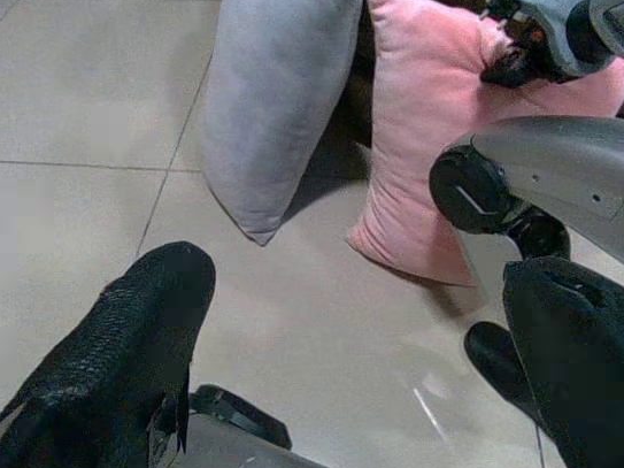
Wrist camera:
Between pixel (x=460, y=393) and pixel (x=424, y=97), the one closer to the camera is pixel (x=424, y=97).
The depth of pixel (x=469, y=175) is 0.416m.
From pixel (x=469, y=175) to pixel (x=261, y=208) it is 0.375m.
Measured from the camera, pixel (x=105, y=205) sits behind pixel (x=262, y=93) by 0.199m.
The real-world distance between pixel (x=105, y=205) and pixel (x=460, y=393) is approximately 0.632m.
